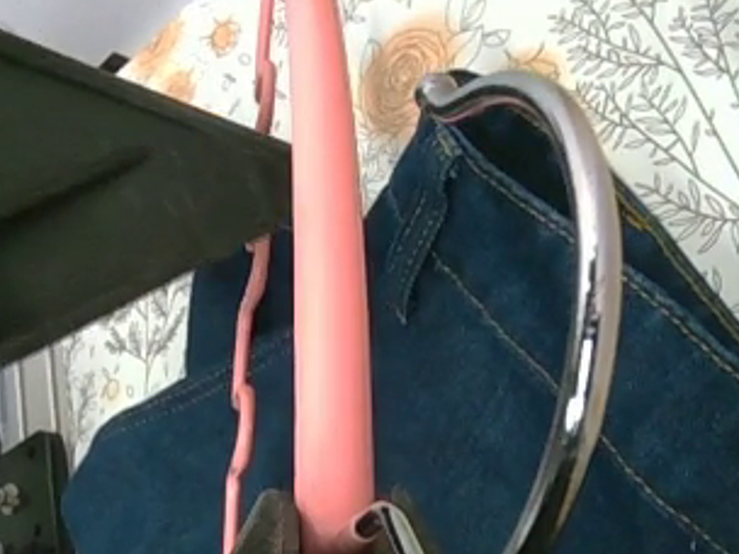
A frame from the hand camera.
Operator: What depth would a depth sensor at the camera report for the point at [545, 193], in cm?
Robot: About 28 cm.
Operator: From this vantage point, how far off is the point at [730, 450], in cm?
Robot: About 21 cm.
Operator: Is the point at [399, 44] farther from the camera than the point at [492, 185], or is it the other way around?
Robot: The point at [399, 44].
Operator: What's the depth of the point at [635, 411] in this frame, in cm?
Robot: About 23 cm.
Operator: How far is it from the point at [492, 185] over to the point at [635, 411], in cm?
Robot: About 7 cm.
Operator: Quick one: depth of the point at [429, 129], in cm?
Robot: About 27 cm.
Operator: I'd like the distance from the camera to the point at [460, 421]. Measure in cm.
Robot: About 28 cm.
